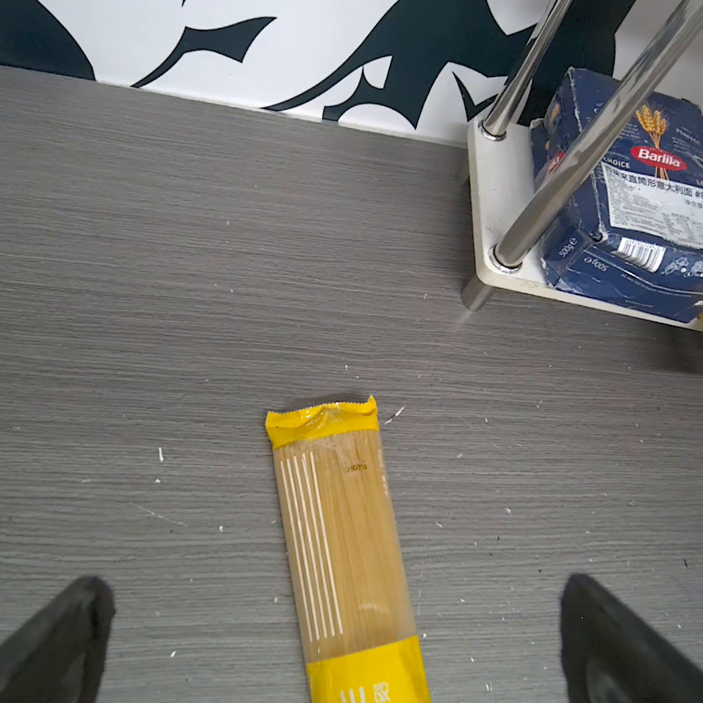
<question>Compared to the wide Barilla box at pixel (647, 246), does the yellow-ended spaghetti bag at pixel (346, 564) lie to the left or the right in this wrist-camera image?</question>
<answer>left</answer>
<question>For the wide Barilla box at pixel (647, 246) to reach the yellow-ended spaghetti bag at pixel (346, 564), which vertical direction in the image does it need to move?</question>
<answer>down</answer>
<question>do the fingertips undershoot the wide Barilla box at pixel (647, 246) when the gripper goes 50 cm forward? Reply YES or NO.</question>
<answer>NO</answer>
